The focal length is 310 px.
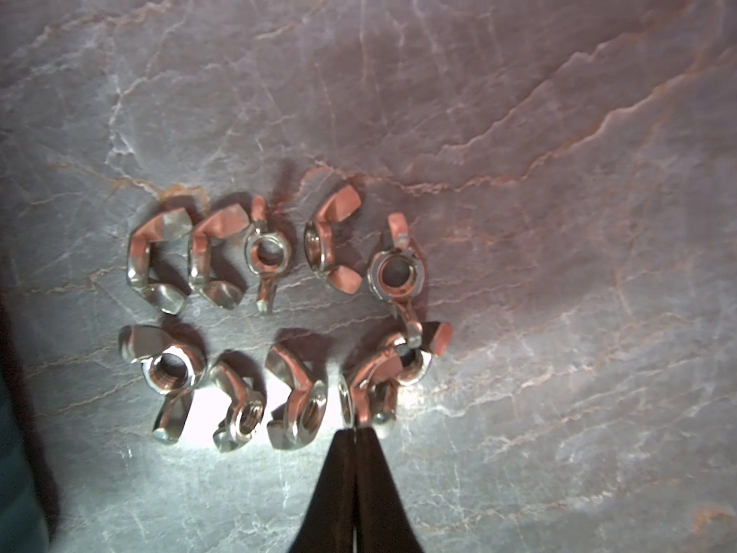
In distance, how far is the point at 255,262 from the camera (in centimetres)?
10.3

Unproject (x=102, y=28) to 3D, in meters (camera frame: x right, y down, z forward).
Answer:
(-0.080, -0.069, 0.087)

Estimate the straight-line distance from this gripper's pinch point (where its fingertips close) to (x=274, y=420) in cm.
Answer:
3.9

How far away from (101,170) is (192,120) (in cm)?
3.4

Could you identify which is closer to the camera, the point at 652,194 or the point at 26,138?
the point at 26,138

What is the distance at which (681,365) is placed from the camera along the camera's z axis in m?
0.131

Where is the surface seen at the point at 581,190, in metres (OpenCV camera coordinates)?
(0.074, -0.028, 0.112)

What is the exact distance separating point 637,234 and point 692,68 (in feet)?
0.168

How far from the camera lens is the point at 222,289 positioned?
0.334ft

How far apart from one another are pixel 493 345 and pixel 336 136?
0.091 meters

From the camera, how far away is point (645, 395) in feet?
0.436

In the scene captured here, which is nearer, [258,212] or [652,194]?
[258,212]

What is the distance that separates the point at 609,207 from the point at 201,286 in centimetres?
14.2

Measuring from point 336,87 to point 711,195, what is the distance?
0.447ft

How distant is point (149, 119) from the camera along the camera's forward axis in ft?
0.307

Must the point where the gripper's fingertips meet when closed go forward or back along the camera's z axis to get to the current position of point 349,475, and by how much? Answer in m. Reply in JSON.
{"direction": "back", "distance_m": 0.020}

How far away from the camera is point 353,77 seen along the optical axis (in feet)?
0.319

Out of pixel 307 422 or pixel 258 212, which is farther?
pixel 307 422

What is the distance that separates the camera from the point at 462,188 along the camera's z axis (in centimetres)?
10.8

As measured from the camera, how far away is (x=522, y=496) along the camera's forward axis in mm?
139

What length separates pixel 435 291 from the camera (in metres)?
0.115

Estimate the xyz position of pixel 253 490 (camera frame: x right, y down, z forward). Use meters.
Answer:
(-0.048, 0.082, 0.126)

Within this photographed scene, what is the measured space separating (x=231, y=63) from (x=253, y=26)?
12 millimetres

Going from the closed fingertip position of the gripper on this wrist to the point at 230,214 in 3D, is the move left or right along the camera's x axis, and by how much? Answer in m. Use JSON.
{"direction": "left", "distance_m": 0.040}

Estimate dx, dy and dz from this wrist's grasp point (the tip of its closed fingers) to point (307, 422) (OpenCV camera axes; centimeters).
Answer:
(-1.7, 0.0, 1.7)
